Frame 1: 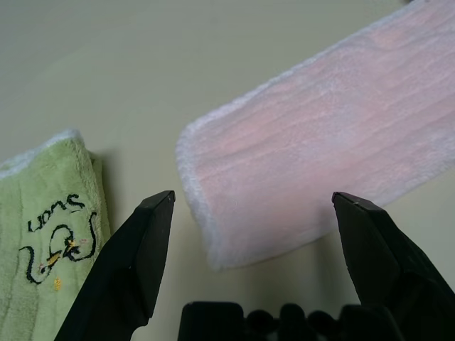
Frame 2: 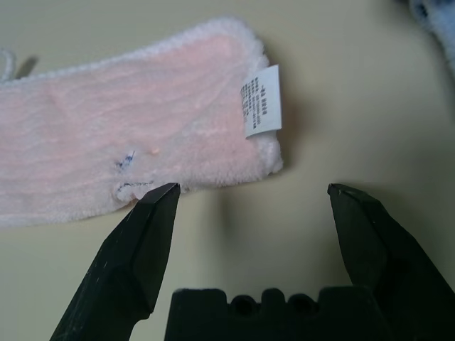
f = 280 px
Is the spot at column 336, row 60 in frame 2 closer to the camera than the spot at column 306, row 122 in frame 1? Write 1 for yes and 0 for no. 1
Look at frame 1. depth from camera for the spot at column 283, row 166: roughly 190 millimetres
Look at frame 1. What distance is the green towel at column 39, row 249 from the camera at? roughly 164 millimetres
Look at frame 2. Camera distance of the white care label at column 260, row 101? roughly 134 millimetres
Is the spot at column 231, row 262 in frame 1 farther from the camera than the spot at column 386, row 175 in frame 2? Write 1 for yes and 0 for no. 1
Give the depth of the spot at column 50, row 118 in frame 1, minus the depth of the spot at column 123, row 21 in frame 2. 55 millimetres
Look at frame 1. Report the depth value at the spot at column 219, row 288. roughly 160 millimetres
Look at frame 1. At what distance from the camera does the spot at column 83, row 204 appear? roughly 172 millimetres
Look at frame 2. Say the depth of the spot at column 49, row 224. roughly 187 millimetres
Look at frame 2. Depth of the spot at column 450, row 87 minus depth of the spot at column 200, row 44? roughly -41 millimetres
